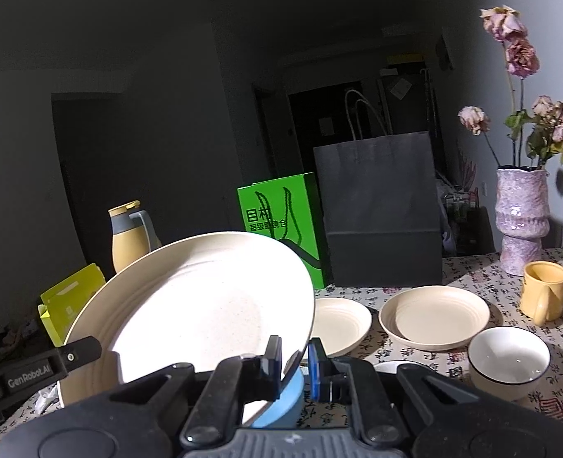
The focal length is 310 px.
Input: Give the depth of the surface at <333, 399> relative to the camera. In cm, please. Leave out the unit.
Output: 8.6
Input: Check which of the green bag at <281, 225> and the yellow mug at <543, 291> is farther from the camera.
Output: green bag
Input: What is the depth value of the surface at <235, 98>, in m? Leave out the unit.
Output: 3.116
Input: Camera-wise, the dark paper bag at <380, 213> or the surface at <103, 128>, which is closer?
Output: dark paper bag at <380, 213>
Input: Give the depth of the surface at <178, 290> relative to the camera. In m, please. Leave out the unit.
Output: 0.227
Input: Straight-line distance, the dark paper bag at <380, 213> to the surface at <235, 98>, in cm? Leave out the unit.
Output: 293.5
